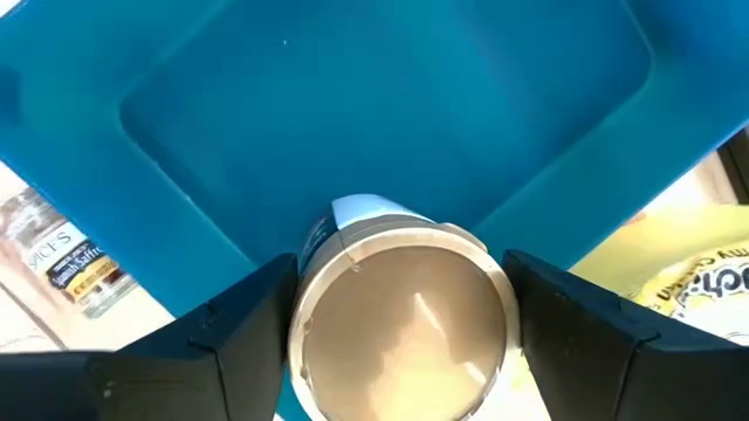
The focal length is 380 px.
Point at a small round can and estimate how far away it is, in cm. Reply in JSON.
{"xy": [403, 322], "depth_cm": 9.0}
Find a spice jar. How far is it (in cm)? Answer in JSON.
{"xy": [70, 263], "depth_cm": 14.9}
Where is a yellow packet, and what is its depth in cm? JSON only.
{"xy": [691, 281], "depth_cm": 13.6}
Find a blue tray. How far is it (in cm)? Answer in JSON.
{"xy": [386, 117], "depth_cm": 19.0}
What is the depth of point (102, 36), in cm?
13.8
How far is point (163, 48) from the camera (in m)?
0.171
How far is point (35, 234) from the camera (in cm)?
14.9
